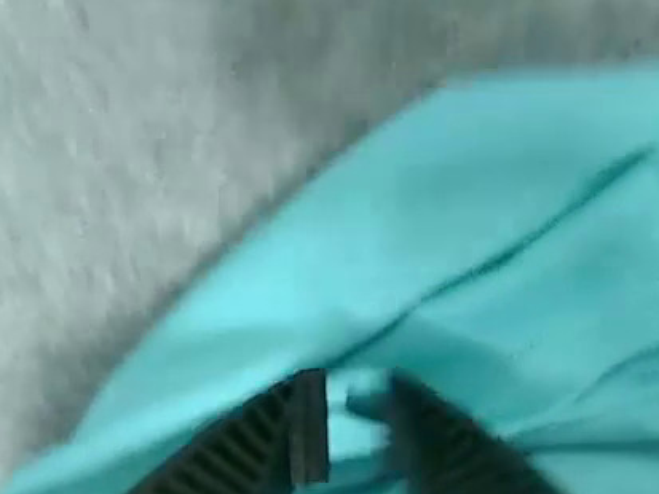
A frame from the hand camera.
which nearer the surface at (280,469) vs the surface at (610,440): The surface at (280,469)
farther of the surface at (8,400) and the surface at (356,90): The surface at (8,400)
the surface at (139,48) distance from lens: 16.6 cm
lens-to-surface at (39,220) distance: 17.9 cm
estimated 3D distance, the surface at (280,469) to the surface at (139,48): 10.2 cm
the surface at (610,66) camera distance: 15.9 cm
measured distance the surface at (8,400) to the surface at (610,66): 17.0 cm
